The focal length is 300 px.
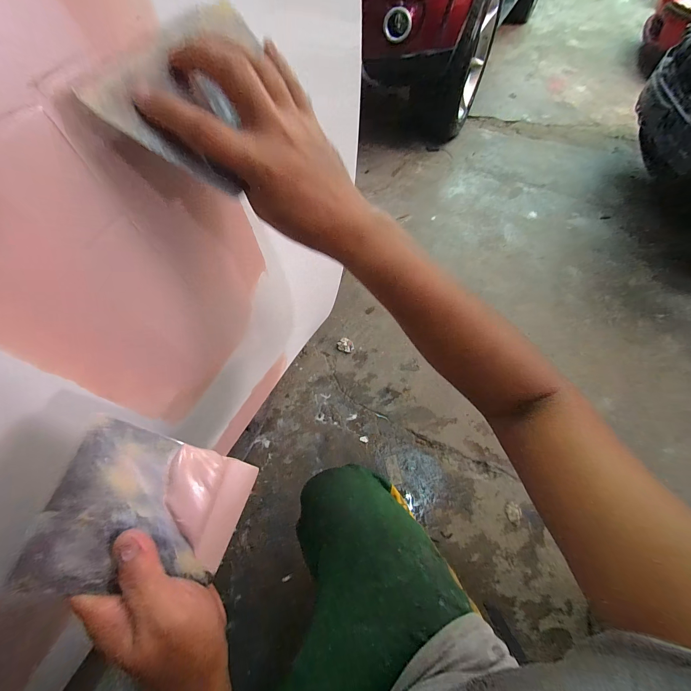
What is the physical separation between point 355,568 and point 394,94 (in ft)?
7.16

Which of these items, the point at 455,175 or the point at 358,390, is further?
the point at 455,175

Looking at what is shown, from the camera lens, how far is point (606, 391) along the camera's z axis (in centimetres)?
112.5

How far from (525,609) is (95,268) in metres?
1.06

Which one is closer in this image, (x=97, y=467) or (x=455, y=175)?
(x=97, y=467)

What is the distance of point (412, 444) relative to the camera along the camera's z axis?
3.065 feet

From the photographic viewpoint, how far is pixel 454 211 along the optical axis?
5.173 ft

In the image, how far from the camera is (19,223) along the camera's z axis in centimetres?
18.5

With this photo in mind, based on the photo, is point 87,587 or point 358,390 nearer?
point 87,587

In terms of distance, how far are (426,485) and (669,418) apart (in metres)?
0.76

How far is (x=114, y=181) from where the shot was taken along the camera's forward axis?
0.22 meters

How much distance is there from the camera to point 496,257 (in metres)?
1.42

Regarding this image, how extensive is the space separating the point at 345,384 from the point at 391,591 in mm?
636

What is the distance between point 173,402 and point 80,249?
0.19 meters

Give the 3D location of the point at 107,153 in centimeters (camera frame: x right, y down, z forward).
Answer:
(-16.6, -13.4, 21.2)

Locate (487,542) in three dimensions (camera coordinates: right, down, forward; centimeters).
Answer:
(37.8, 52.1, 80.8)

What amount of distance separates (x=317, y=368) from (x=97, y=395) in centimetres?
81.3

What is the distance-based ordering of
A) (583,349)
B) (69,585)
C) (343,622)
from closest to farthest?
(69,585)
(343,622)
(583,349)

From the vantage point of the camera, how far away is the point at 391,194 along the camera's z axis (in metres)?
1.58

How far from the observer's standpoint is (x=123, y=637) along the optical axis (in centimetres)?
18.6

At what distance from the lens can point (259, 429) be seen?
90.1 cm

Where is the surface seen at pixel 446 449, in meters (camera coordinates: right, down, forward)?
(0.306, 0.316, 0.925)

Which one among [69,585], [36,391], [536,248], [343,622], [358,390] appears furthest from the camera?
[536,248]
